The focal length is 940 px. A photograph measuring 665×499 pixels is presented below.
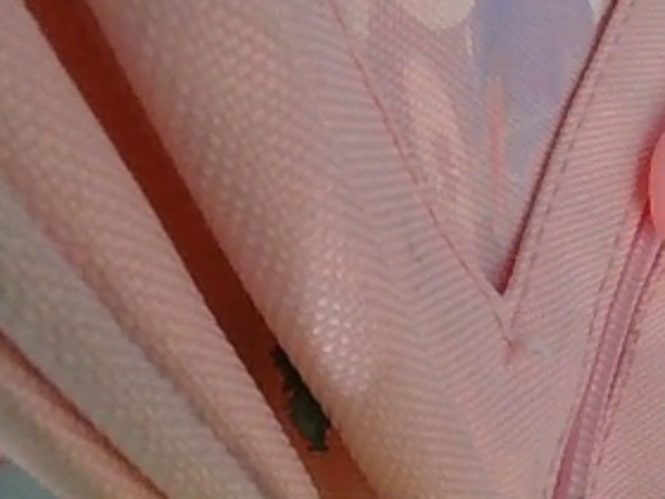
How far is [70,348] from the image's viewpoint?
0.067 meters

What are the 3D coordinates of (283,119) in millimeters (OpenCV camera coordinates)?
(-4, -10, 77)

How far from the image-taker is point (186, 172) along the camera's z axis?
78 millimetres

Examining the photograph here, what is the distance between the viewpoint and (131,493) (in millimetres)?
72

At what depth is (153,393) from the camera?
71 millimetres

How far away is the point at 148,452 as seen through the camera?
0.234 feet

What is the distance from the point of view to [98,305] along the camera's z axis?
2.70 inches

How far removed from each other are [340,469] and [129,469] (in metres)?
0.027

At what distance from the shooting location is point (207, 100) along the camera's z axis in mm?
75

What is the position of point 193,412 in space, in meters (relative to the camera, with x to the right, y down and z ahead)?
(-0.011, 0.013, 0.074)

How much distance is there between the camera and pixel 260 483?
7.7 cm

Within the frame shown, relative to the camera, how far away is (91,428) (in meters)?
0.071

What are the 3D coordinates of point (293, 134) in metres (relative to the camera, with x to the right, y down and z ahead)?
(-0.003, -0.009, 0.078)
